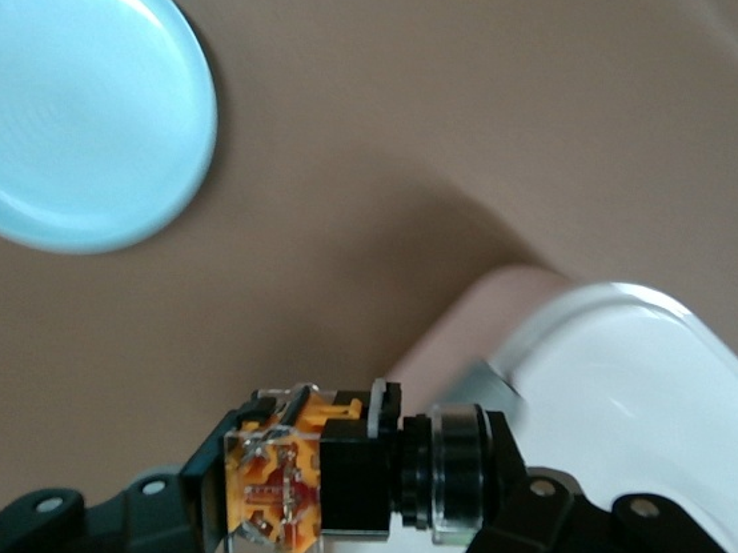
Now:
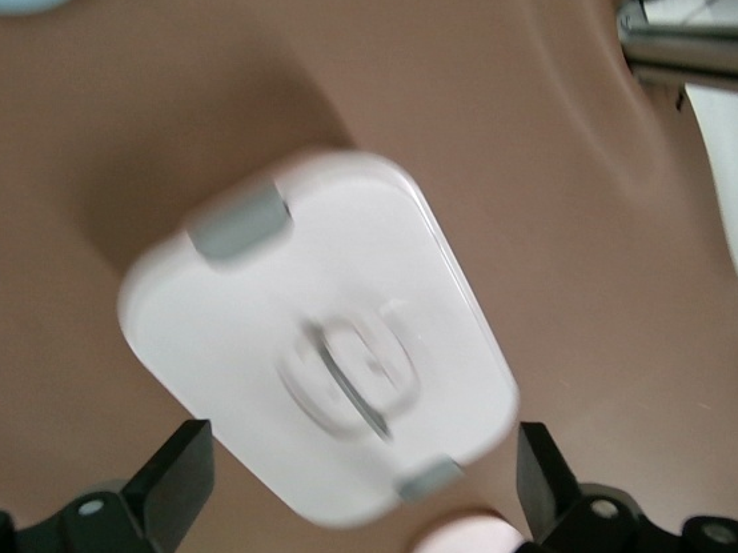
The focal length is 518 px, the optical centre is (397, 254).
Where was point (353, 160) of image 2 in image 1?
[584, 294]
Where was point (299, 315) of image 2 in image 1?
hidden
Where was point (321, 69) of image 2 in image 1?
[472, 176]
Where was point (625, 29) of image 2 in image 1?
out of view
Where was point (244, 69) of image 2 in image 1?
[385, 208]
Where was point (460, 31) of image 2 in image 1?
[625, 68]
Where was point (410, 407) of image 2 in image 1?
out of view
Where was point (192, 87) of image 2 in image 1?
[334, 247]
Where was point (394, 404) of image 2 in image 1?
out of view
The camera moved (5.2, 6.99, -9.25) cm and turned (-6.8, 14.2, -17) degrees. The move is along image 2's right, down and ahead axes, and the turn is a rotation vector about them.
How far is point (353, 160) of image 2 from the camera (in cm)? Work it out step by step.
In image 1: (584, 294)
Lens distortion: small
With the camera's turn undone = (584, 294) rotated by (6.8, -14.2, 17) degrees = (440, 264)
Disparity in y = 264 - 160 = 104 px
Pixels from centre = 264 - 254 = 10 px
Depth = (focal length · move down - pixels from centre · move ahead) / disparity = (518 · 6.99 - 10 · (-9.25)) / 104 = (3620.82 - (-92.5)) / 104 = 3713.32 / 104 = 35.7 cm
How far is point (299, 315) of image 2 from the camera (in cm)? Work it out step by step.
In image 1: hidden, so can't triangulate
Depth ≈ 38.2 cm
